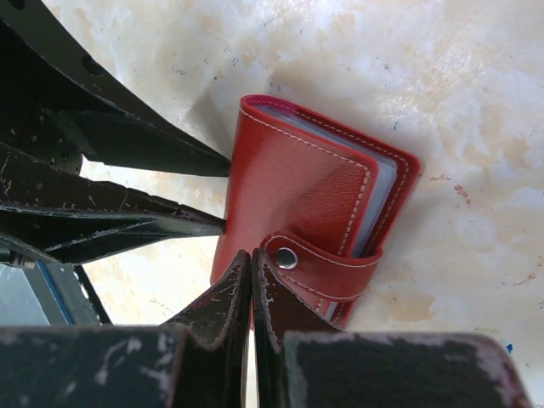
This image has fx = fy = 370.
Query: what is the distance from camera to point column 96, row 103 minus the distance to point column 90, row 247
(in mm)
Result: -24 mm
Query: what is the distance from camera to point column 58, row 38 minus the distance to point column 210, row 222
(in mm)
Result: -39 mm
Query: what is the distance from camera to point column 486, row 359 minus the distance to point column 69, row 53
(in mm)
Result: -102 mm
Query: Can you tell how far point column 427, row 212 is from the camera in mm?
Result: 145 mm
